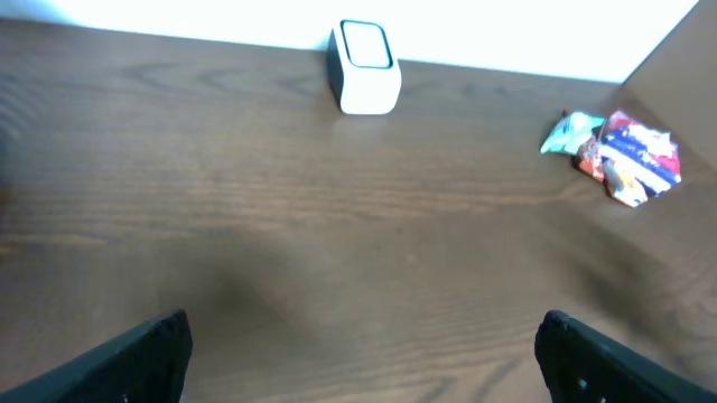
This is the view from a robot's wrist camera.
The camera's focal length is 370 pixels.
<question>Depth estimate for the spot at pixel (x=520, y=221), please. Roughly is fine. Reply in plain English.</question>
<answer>Relative to the camera, the spot at pixel (x=520, y=221) sits at a depth of 49 cm.</answer>
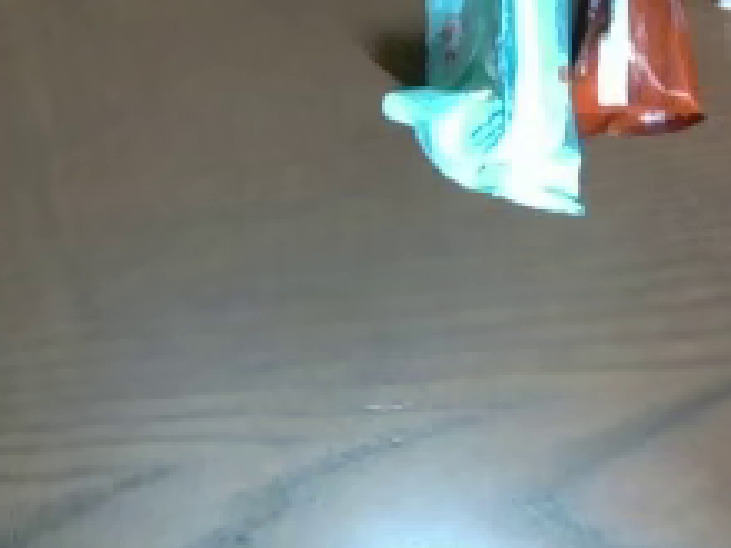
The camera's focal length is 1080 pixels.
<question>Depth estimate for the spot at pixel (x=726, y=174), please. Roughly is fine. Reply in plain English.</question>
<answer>Relative to the camera, the spot at pixel (x=726, y=174) sits at a depth of 38 cm.</answer>
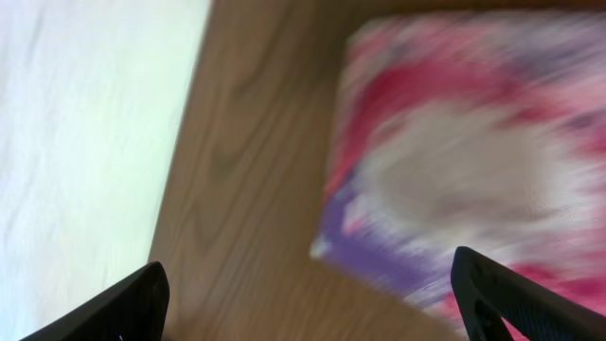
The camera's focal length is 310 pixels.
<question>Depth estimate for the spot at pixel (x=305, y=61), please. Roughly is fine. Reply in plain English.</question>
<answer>Relative to the camera, the spot at pixel (x=305, y=61) sits at a depth of 23 cm.</answer>
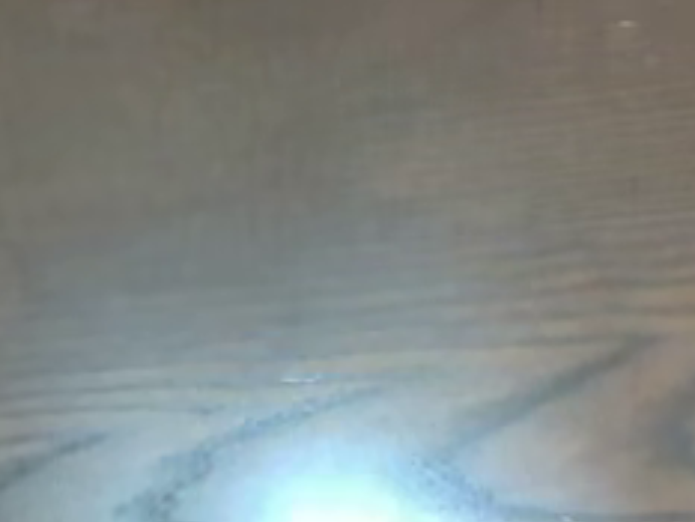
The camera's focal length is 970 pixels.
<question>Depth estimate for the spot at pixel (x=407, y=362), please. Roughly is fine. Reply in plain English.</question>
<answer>Relative to the camera, the spot at pixel (x=407, y=362) sits at a depth of 39 cm.</answer>
